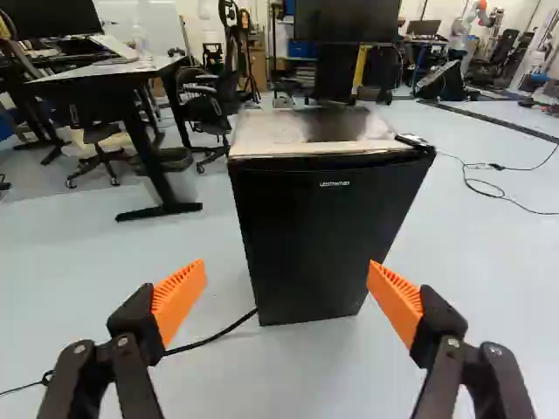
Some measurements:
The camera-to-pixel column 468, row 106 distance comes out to 412 cm.
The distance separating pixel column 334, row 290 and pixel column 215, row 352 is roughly 55 cm.
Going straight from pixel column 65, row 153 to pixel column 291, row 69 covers 422 cm.
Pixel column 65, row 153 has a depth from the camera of 222 cm.
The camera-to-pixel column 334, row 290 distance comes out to 80 cm.
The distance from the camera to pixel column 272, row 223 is 54 cm.
